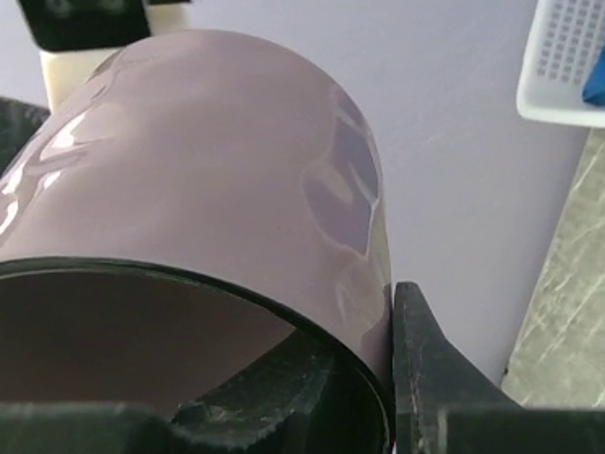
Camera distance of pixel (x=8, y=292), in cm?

about 13.9cm

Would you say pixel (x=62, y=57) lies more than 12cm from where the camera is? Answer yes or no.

yes

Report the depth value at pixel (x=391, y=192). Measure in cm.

about 76.1cm

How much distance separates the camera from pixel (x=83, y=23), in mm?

about 243mm

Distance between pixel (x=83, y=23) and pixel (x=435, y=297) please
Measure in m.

about 0.641m

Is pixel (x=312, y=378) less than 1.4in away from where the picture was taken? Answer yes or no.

no

